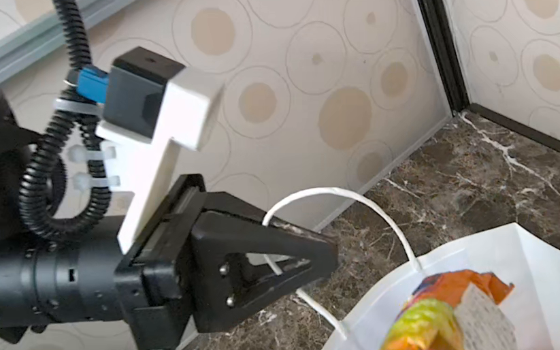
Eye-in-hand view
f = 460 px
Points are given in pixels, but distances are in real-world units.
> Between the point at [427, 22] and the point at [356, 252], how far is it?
15.2 in.
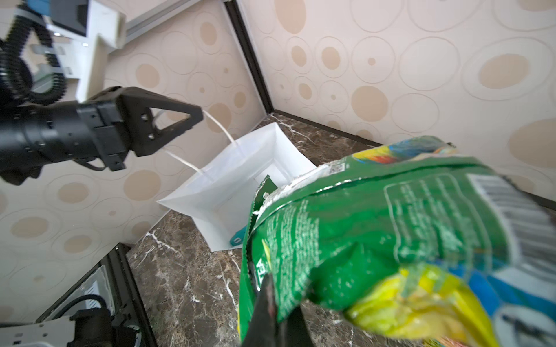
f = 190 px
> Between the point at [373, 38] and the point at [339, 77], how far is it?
5.2 in.
